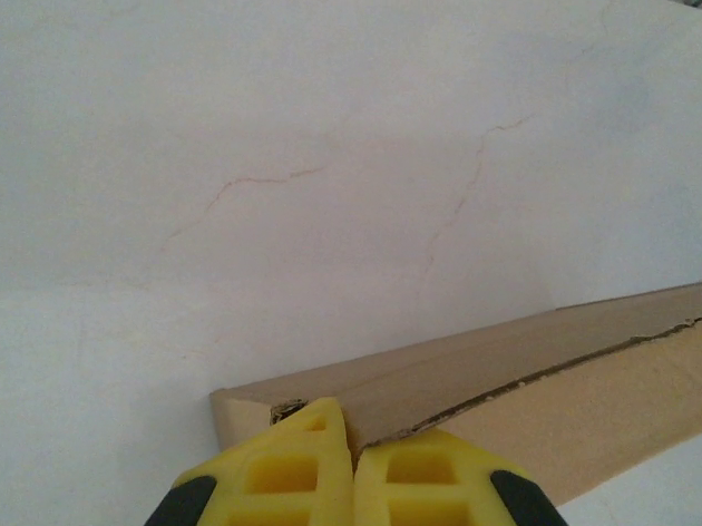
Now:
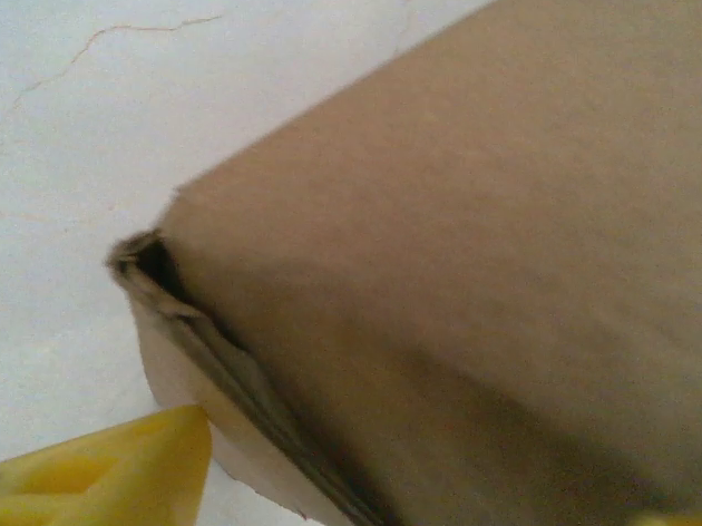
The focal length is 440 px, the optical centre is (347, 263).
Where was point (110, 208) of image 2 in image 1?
[217, 340]
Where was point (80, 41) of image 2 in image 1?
[213, 192]
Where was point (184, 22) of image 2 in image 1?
[292, 174]
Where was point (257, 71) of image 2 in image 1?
[343, 221]
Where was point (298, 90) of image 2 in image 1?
[373, 240]
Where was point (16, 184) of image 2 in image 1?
[155, 315]
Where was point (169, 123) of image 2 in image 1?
[269, 267]
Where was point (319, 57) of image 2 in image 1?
[395, 207]
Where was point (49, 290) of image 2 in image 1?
[168, 404]
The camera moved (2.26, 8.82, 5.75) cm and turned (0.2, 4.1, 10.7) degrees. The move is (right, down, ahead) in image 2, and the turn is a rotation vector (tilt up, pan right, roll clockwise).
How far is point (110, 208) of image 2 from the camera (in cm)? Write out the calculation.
In image 1: (217, 340)
Lens distortion: small
Without the rotation = (217, 340) rotated by (-0.2, -4.1, -10.7) degrees = (199, 370)
Parallax in y = 370 - 208 = 162 px
Pixels from centre = 370 - 263 = 107 px
Depth = (focal length * move down - pixels from centre * move ahead) / parallax = (440 * 8.82 - 107 * 5.75) / 162 = (3880.8 - 615.25) / 162 = 3265.55 / 162 = 20.2 cm
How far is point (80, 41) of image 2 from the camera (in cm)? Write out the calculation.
In image 1: (213, 192)
Lens distortion: small
Without the rotation = (213, 192) rotated by (-0.2, -4.1, -10.7) degrees = (167, 222)
Parallax in y = 222 - 41 = 181 px
Pixels from centre = 222 - 263 = -41 px
Depth = (focal length * move down - pixels from centre * move ahead) / parallax = (440 * 8.82 - (-41) * 5.75) / 181 = (3880.8 - (-235.75)) / 181 = 4116.55 / 181 = 22.7 cm
